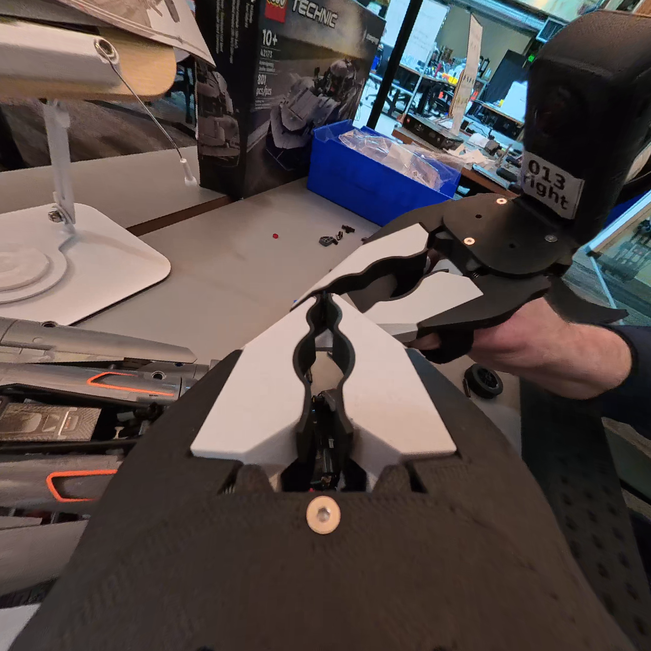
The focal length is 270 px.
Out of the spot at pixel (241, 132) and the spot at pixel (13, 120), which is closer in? spot at pixel (241, 132)
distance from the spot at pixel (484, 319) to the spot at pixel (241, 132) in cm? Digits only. 41.1
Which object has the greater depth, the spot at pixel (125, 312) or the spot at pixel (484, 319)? spot at pixel (125, 312)
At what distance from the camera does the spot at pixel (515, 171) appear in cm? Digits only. 171.2
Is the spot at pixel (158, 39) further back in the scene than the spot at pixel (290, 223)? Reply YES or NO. NO
